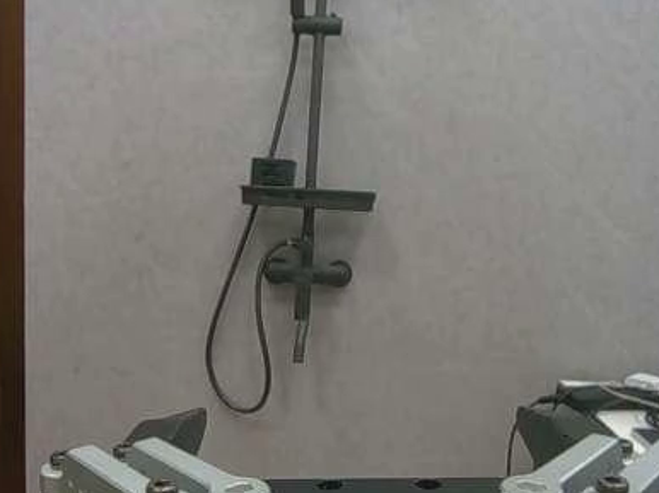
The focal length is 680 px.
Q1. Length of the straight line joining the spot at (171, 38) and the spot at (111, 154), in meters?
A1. Estimated: 0.29 m.

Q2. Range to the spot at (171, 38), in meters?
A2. I'd say 1.50 m.

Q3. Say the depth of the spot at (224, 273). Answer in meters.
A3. Maybe 1.53 m.

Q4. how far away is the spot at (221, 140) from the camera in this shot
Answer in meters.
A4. I'd estimate 1.51 m.

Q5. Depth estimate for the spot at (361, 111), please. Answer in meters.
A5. Roughly 1.49 m.

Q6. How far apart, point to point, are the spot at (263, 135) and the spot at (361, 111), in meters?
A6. Somewhere around 0.22 m.

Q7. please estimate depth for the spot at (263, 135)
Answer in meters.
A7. The depth is 1.50 m.

